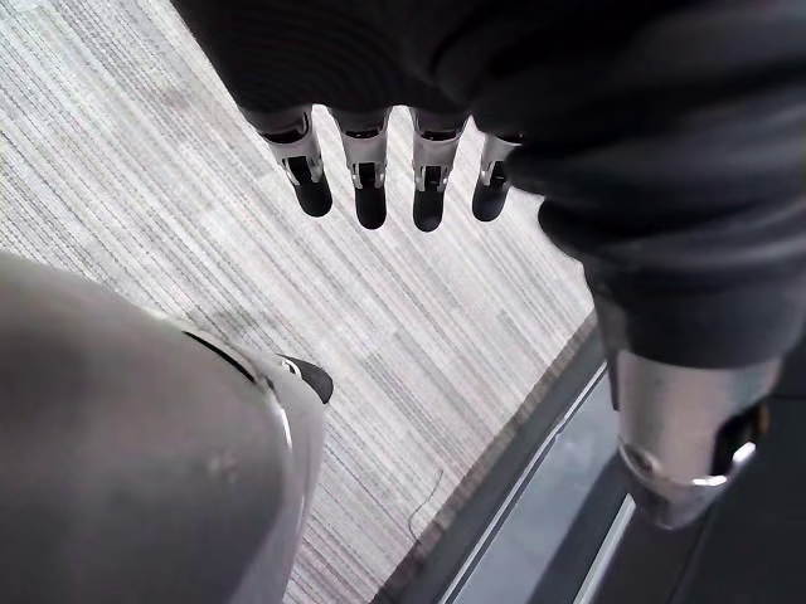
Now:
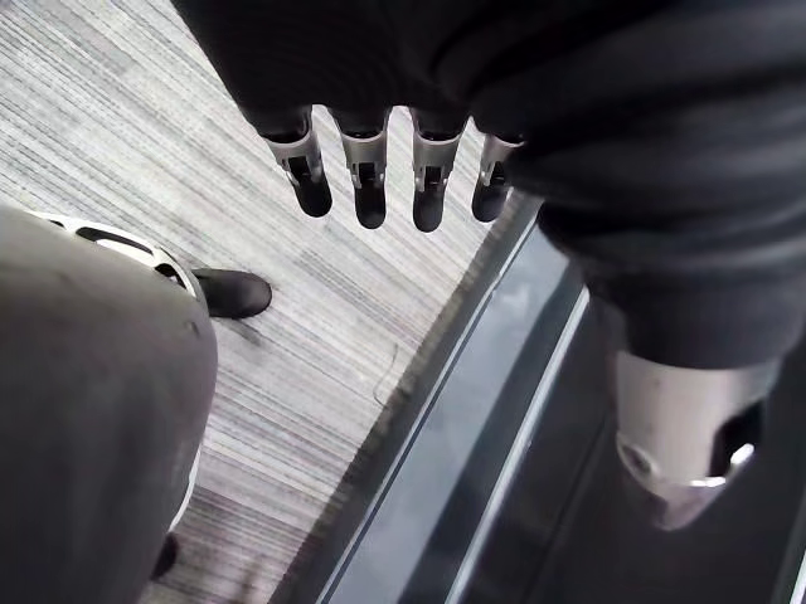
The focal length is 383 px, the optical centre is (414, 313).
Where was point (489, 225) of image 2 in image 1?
[549, 361]
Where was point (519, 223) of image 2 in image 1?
[582, 365]
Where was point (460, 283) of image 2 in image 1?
[514, 415]
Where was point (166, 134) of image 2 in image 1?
[282, 232]
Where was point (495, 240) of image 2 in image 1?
[554, 378]
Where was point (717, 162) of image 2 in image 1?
on the gripper
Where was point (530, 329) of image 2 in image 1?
[592, 483]
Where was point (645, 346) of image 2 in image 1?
on the gripper
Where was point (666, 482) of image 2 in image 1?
on the gripper
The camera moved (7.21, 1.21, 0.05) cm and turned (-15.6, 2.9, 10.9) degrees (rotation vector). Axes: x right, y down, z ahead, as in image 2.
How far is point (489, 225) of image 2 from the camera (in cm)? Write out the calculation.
Same point in image 1: (549, 361)
Lens distortion: small
With the camera's turn undone = (549, 361) rotated by (15.6, -2.9, -10.9) degrees = (526, 232)
Disparity in x = 526 − 489 = 37 px
Pixels from centre = 526 − 414 = 112 px
Depth = (focal length × move right − pixels from centre × move ahead) / disparity = (383 × 7.21 − 112 × 0.05) / 37 = (2761.43 − 5.6) / 37 = 2755.83 / 37 = 74.5 cm
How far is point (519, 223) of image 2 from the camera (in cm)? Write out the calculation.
Same point in image 1: (582, 365)
Lens distortion: small
With the camera's turn undone = (582, 365) rotated by (15.6, -2.9, -10.9) degrees = (558, 230)
Disparity in x = 558 − 519 = 39 px
Pixels from centre = 558 − 414 = 144 px
Depth = (focal length × move right − pixels from centre × move ahead) / disparity = (383 × 7.21 − 144 × 0.05) / 39 = (2761.43 − 7.2) / 39 = 2754.23 / 39 = 70.6 cm
